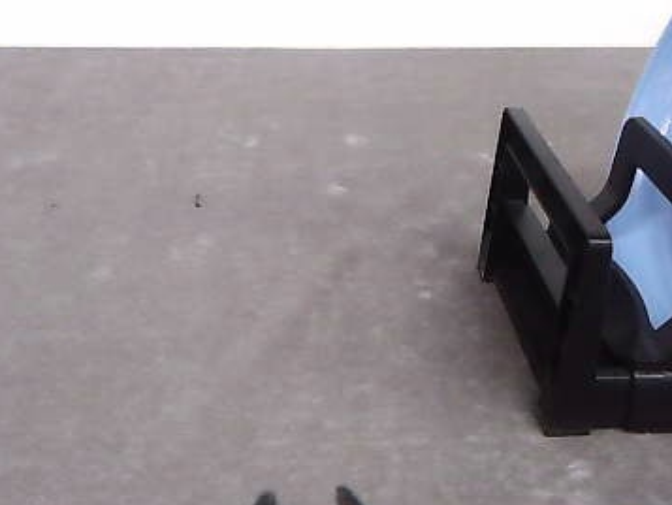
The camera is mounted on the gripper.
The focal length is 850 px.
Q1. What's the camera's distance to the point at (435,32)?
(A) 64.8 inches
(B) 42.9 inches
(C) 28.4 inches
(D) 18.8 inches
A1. (C) 28.4 inches

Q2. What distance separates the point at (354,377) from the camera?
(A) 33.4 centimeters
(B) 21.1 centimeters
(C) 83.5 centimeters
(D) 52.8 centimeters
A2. (A) 33.4 centimeters

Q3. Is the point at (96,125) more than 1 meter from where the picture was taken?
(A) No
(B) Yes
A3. (A) No

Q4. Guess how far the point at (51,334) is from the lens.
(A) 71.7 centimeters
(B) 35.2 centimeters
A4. (B) 35.2 centimeters

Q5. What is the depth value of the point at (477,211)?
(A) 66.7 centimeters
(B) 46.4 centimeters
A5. (B) 46.4 centimeters

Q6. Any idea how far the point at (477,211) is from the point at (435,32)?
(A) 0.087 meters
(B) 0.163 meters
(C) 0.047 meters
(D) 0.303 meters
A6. (D) 0.303 meters

